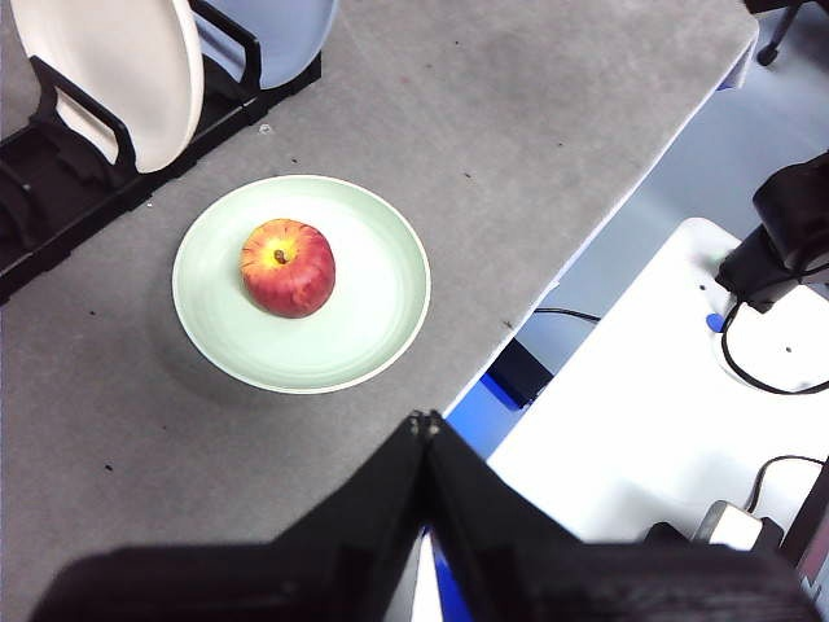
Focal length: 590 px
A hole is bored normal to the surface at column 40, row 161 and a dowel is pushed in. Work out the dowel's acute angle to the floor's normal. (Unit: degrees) 4
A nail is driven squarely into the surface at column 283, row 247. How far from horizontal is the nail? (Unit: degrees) 81
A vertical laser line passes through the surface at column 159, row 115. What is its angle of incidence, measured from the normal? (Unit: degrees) 57
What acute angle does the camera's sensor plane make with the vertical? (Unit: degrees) 62
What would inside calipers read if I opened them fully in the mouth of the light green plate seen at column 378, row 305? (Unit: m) 0.18
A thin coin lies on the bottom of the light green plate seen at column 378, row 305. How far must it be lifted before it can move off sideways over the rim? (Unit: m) 0.02
